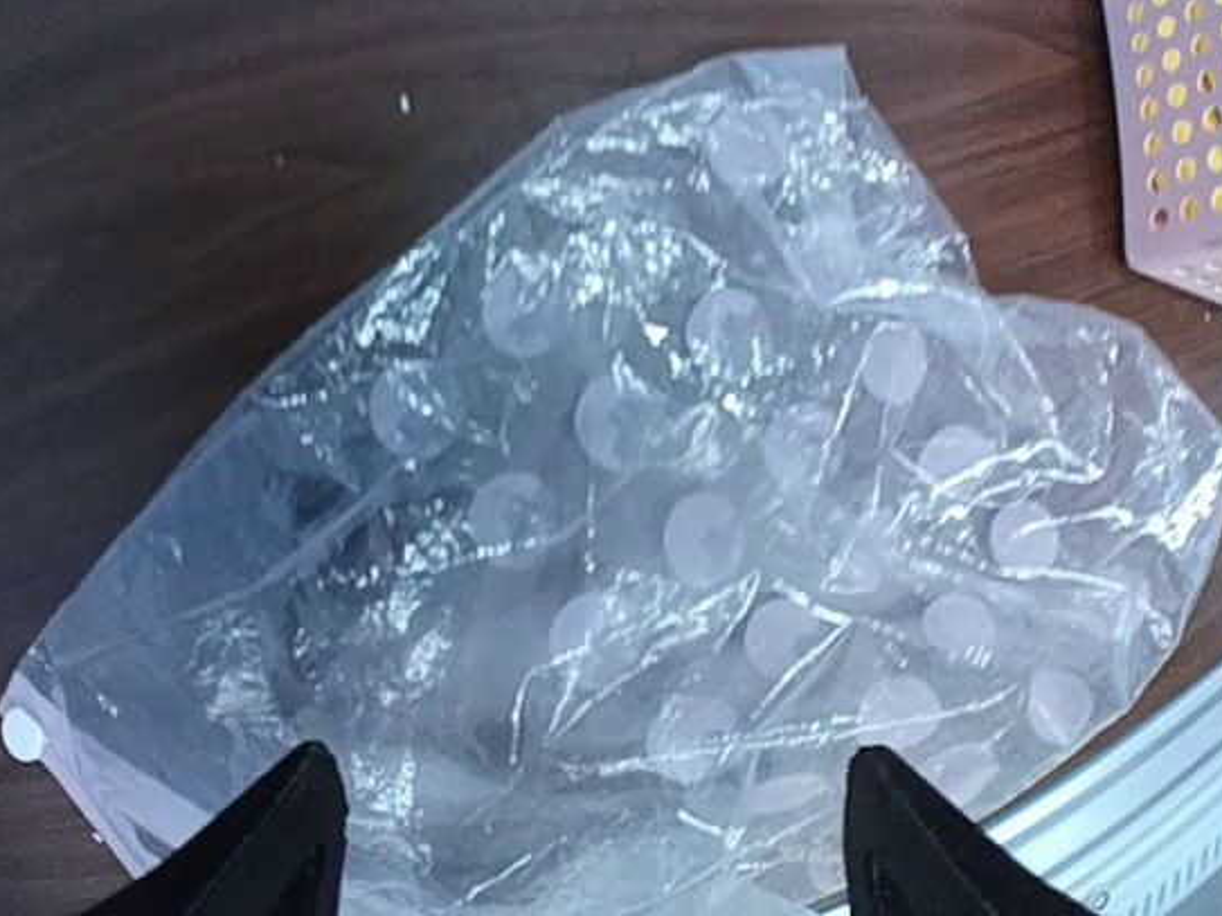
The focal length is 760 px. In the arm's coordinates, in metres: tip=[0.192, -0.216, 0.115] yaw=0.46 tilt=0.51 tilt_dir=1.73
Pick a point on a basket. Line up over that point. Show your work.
Basket: at (1200, 127)
Going straight down, the gripper lands at: (531, 617)
Gap right in the picture ≈ 0.222 m
Gap up in the picture ≈ 0.152 m
Picture right, in the arm's axes = (cos(yaw), sin(yaw)) = (cos(0.46), sin(0.46)) = (0.896, 0.444)
Picture up, in the arm's axes = (-sin(yaw), cos(yaw)) = (-0.444, 0.896)
Move = gap right × picture right + gap up × picture up = 0.222 × (0.896, 0.444) + 0.152 × (-0.444, 0.896) = (0.131, 0.235) m
Target = tip + move = (0.192, -0.216) + (0.131, 0.235) = (0.323, 0.019) m
Length of the move = √(0.131² + 0.235²) = 0.269 m
Lined up already (within 0.02 m)? 0.269 ≥ 0.02, so no
